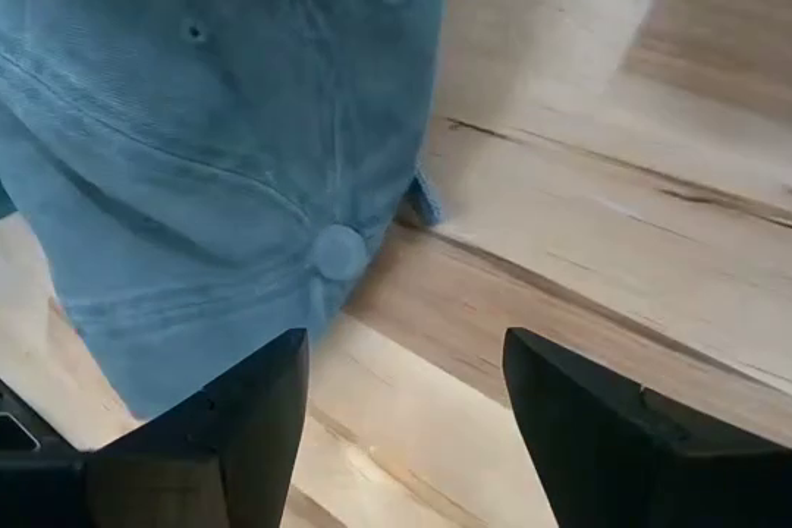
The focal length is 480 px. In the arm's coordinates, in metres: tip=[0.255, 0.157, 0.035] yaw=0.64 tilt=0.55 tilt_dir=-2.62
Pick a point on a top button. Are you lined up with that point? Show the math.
Top button: pixel (341, 255)
Going straight down, the gripper lands at: (479, 287)
Error right in the picture ≈ -0.036 m
Error up in the picture ≈ 0.010 m
Picture right, in the arm's axes = (cos(yaw), sin(yaw)) = (cos(0.64), sin(0.64)) = (0.802, 0.597)
Picture up, in the arm's axes = (-sin(yaw), cos(yaw)) = (-0.597, 0.802)
Move = error right × picture right + error up × picture up = -0.036 × (0.802, 0.597) + 0.010 × (-0.597, 0.802) = (-0.035, -0.013) m
Target = tip + move = (0.255, 0.157) + (-0.035, -0.013) = (0.220, 0.144) m
Length of the move = √((-0.035)² + (-0.013)²) = 0.037 m
Lined up (within 0.02 m)? 0.037 ≥ 0.02, so no
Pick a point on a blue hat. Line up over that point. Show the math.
Blue hat: pixel (201, 126)
Going straight down, the gripper lands at: (479, 287)
Error right in the picture ≈ -0.065 m
Error up in the picture ≈ 0.047 m
Picture right, in the arm's axes = (cos(yaw), sin(yaw)) = (cos(0.64), sin(0.64)) = (0.802, 0.597)
Picture up, in the arm's axes = (-sin(yaw), cos(yaw)) = (-0.597, 0.802)
Move = error right × picture right + error up × picture up = -0.065 × (0.802, 0.597) + 0.047 × (-0.597, 0.802) = (-0.080, -0.001) m
Target = tip + move = (0.255, 0.157) + (-0.080, -0.001) = (0.175, 0.156) m
Length of the move = √((-0.080)² + (-0.001)²) = 0.080 m
Lined up already (within 0.02 m)? 0.080 ≥ 0.02, so no
